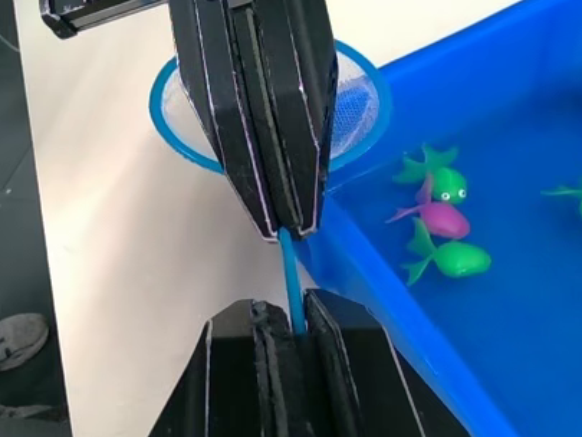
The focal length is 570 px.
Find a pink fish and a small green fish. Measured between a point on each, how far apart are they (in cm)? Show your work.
Pink fish: at (443, 217), depth ≈ 25.6 cm
Small green fish: at (449, 184), depth ≈ 26.5 cm
Gap in the image plane ≈ 1.7 cm
Depth gap = 26.5 − 25.6 = 0.9 cm
Total distance = √(gap in the image plane² + depth gap²) = √(1.7² + 0.9²) = 1.9 cm
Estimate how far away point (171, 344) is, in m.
0.288
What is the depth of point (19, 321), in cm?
98.0
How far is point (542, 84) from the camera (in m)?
0.292
